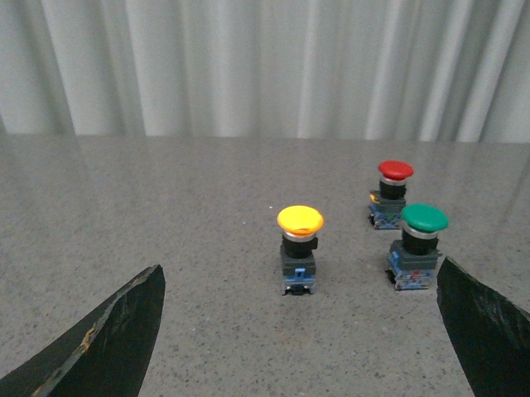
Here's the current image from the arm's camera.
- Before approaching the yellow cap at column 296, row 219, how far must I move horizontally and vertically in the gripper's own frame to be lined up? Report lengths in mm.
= 16 right, 81 down
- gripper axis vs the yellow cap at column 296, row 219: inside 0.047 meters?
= No.
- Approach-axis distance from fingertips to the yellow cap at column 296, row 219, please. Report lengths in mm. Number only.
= 151
